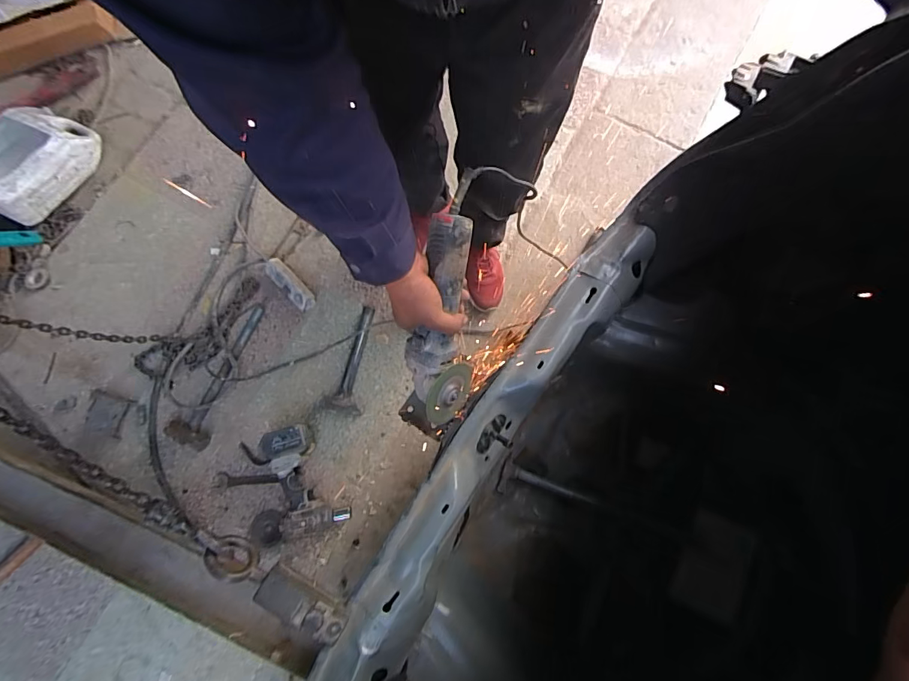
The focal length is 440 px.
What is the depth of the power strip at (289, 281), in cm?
121.2
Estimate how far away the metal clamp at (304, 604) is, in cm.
57.8
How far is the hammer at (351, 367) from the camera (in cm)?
117.7
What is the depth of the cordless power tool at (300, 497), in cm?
108.9
